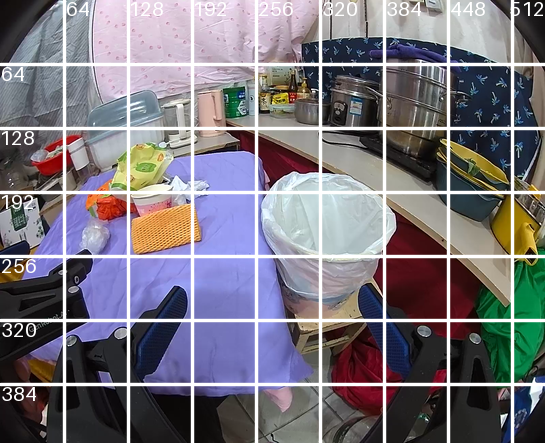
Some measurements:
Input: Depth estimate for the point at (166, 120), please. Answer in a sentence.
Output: The estimated depth of the point at (166, 120) from the camera is 33.3 inches.
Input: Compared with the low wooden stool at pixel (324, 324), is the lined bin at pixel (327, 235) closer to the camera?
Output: nope
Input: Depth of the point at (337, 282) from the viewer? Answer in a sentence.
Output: The camera sees the point at (337, 282) at a depth of 13.7 inches.
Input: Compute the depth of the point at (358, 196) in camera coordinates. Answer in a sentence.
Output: The camera sees the point at (358, 196) at a depth of 18.3 inches.
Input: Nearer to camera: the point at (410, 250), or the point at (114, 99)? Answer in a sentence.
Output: Looking at the point at (410, 250) and the point at (114, 99), the camera sits closer to the point at (410, 250).
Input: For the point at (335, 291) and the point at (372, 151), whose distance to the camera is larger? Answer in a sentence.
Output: For the point at (335, 291) versus the point at (372, 151), the deeper object is the point at (372, 151).
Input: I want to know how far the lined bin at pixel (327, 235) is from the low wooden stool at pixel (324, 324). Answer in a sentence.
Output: The lined bin at pixel (327, 235) and the low wooden stool at pixel (324, 324) sit about 9.2 inches from each other.
